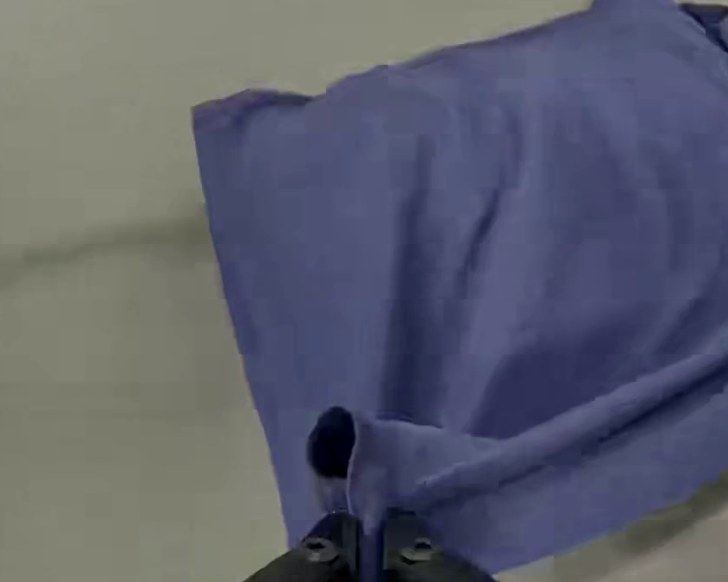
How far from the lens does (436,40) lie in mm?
400

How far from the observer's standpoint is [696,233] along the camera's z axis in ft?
0.95

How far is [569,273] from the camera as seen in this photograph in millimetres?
280

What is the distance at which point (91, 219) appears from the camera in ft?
1.05

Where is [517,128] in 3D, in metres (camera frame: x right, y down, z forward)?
(0.110, -0.116, 0.328)

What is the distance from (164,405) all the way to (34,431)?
0.09 metres

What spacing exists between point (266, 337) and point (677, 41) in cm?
47.0

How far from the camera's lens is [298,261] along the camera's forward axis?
290mm

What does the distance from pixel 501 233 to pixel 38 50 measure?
514 mm

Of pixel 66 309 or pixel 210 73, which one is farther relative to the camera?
pixel 210 73

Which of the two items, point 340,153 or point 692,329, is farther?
point 340,153

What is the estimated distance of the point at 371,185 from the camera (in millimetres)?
308

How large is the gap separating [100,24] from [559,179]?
19.02 inches

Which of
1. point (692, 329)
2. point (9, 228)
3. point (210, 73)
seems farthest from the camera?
point (210, 73)

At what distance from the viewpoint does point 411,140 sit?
1.052ft

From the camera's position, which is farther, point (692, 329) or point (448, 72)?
point (448, 72)

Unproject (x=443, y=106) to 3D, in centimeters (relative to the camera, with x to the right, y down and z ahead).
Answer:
(5.8, -13.4, 33.7)

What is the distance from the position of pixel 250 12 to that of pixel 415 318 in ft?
1.16

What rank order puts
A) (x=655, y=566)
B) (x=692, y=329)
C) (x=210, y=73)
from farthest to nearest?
1. (x=210, y=73)
2. (x=692, y=329)
3. (x=655, y=566)

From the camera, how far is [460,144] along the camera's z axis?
0.32 m

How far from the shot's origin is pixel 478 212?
30.1 cm

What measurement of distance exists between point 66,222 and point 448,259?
0.27 metres

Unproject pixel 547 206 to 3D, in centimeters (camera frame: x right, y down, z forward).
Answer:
(11.8, -5.5, 30.0)
